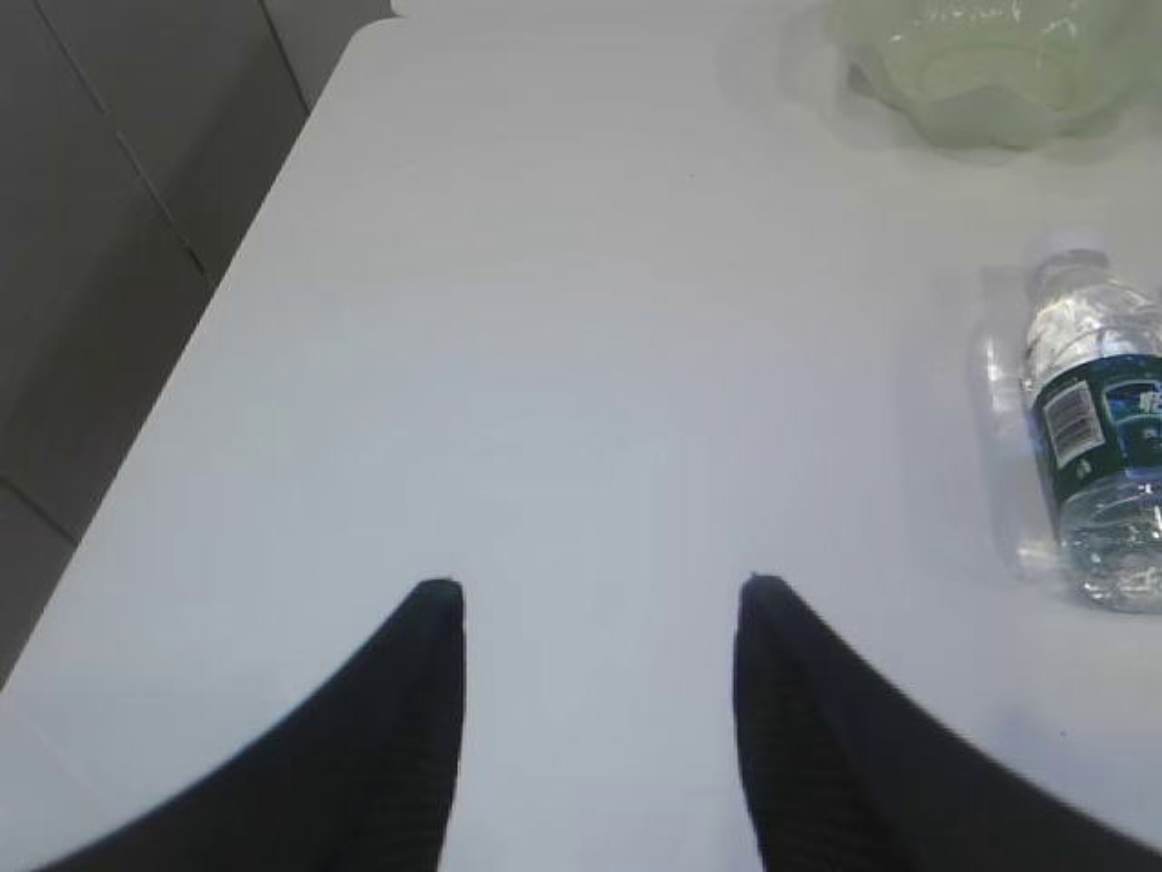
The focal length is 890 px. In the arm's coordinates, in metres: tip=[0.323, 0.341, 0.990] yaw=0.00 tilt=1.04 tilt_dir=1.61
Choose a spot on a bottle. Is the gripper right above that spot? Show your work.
Bottle: pixel (1093, 456)
Going straight down, the gripper lands: below the picture
Offset right in the picture ~ 0.177 m
Offset up in the picture ~ 0.145 m
Picture right, in the arm's axes = (cos(yaw), sin(yaw)) = (cos(0.00), sin(0.00)) = (1.000, 0.000)
Picture up, in the arm's axes = (-sin(yaw), cos(yaw)) = (0.000, 1.000)
Move = offset right * picture right + offset up * picture up = 0.177 * (1.000, 0.000) + 0.145 * (0.000, 1.000) = (0.177, 0.145) m
Goal = tip + move = (0.323, 0.341) + (0.177, 0.145) = (0.500, 0.486) m
Distance to move = sqrt(0.177**2 + 0.145**2) = 0.229 m
Lined up (within 0.02 m)? 0.229 >= 0.02, so no
